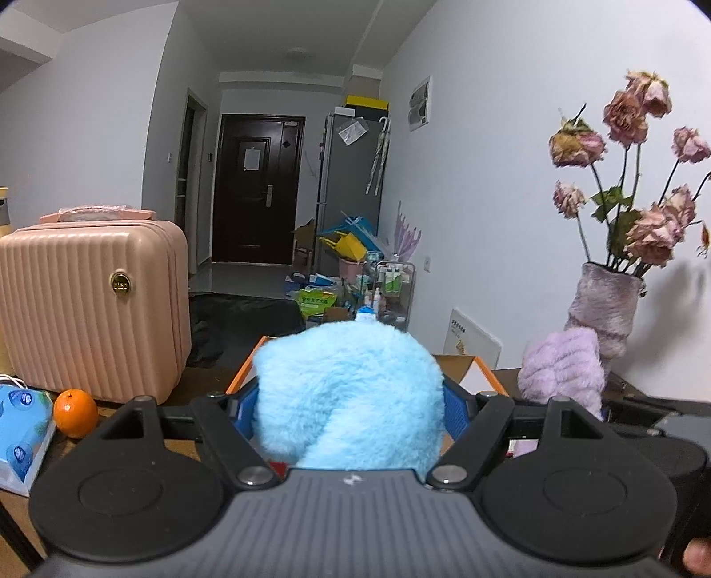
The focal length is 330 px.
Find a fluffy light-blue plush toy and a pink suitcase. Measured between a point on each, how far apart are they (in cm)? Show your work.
Fluffy light-blue plush toy: pixel (349, 396), depth ≈ 11.8 cm
Pink suitcase: pixel (93, 307), depth ≈ 30.0 cm
Difference across the image ≈ 30.2 cm
Depth difference = 30.0 − 11.8 = 18.2 cm
Total distance = √(difference across the image² + depth difference²) = √(30.2² + 18.2²) = 35.3 cm
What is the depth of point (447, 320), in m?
1.58
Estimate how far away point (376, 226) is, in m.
2.98
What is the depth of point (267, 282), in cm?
383.5
